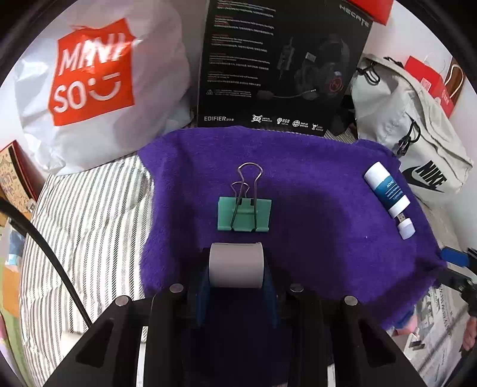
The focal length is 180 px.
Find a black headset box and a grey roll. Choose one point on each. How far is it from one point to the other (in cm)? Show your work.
Black headset box: at (280, 65), depth: about 16.4 cm
Grey roll: at (235, 264), depth: about 9.7 cm
Gap in the image plane: about 20.7 cm
Depth gap = 16.4 - 9.7 = 6.7 cm
Total distance = sqrt(gap in the image plane^2 + depth gap^2) = sqrt(20.7^2 + 6.7^2) = 21.8 cm
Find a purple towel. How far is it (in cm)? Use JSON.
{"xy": [313, 193], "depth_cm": 18.2}
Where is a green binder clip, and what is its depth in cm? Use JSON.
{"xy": [244, 214], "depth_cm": 14.1}
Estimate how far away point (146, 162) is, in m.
0.149
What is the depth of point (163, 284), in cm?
8.8
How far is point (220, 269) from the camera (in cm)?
9.7
